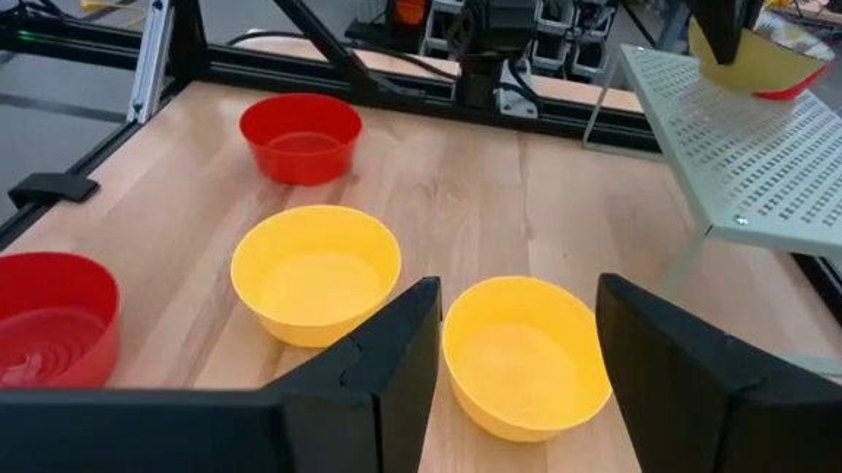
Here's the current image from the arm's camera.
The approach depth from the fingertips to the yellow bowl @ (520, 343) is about 0.213 m.
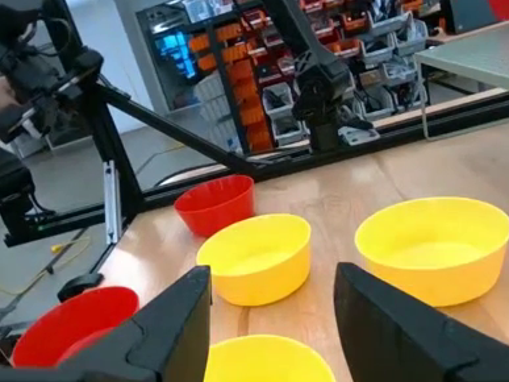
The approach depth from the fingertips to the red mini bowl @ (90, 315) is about 0.277 m.
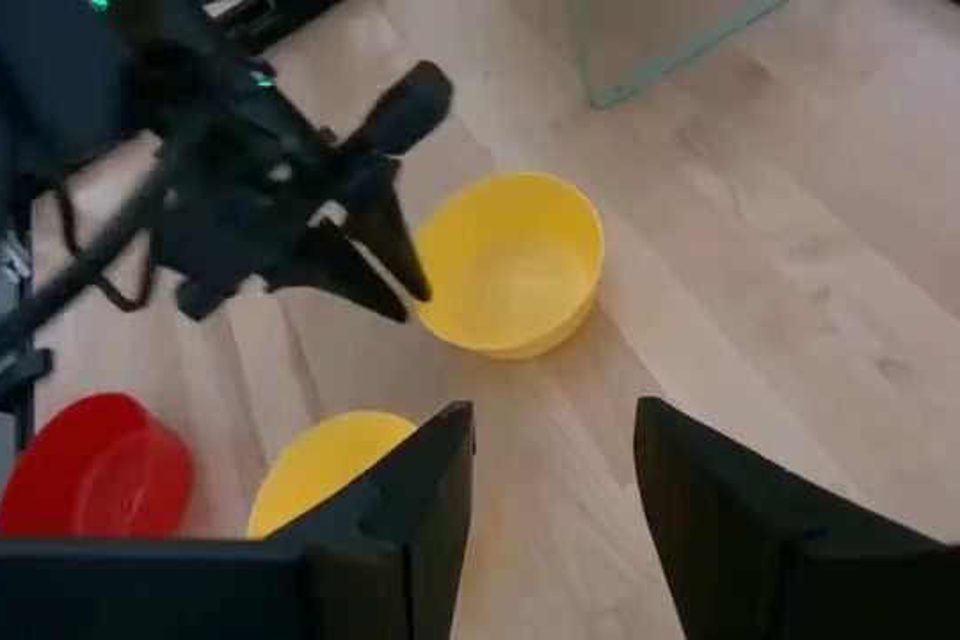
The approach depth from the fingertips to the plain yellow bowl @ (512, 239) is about 0.278 m.
